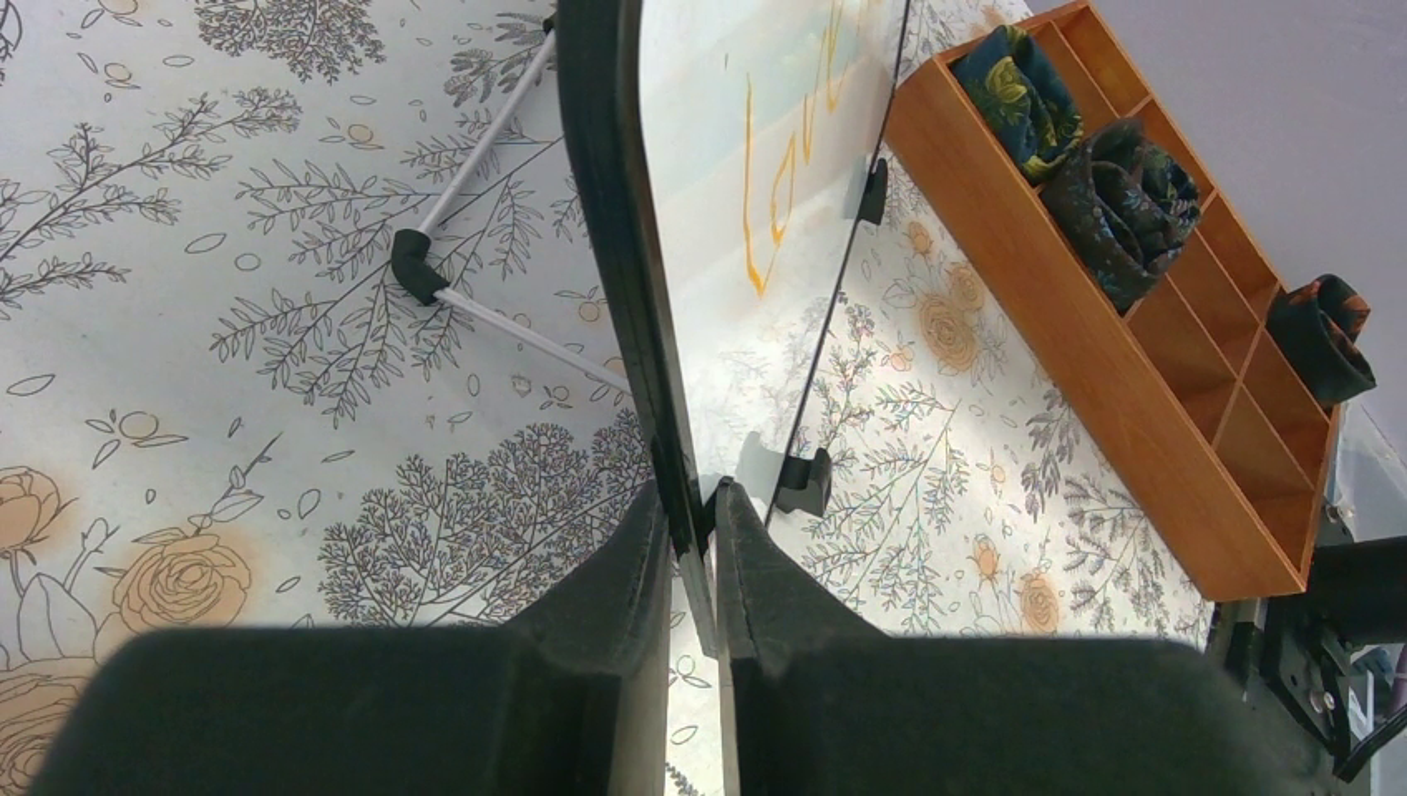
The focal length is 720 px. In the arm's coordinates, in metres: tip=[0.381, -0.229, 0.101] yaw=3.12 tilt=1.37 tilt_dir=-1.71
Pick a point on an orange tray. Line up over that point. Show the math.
Orange tray: at (1062, 332)
Spot straight below the gripper: (550, 581)
Error right in the picture ≈ 0.269 m
Error up in the picture ≈ 0.162 m
Picture right, in the arm's axes = (cos(yaw), sin(yaw)) = (cos(3.12), sin(3.12)) = (-1.000, 0.022)
Picture up, in the arm's axes = (-sin(yaw), cos(yaw)) = (-0.022, -1.000)
Move = error right × picture right + error up × picture up = 0.269 × (-1.000, 0.022) + 0.162 × (-0.022, -1.000) = (-0.273, -0.156) m
Goal = tip + move = (0.381, -0.229) + (-0.273, -0.156) = (0.108, -0.385) m
Distance to move = √((-0.273)² + (-0.156)²) = 0.314 m
Already lined up (within 0.02 m)? 0.314 ≥ 0.02, so no
